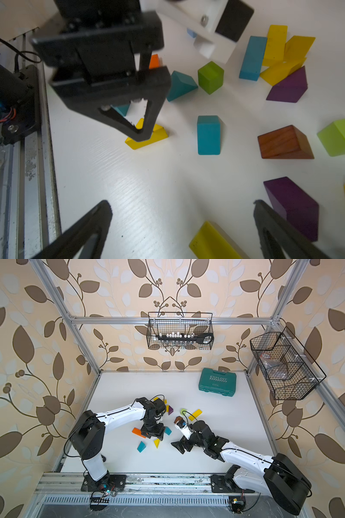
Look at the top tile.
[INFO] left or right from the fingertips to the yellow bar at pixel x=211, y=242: Right.
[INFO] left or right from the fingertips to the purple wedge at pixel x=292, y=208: Right.
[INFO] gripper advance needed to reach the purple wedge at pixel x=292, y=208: 2.6 cm.
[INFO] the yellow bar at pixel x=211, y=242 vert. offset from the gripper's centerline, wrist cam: 7.0 cm down.
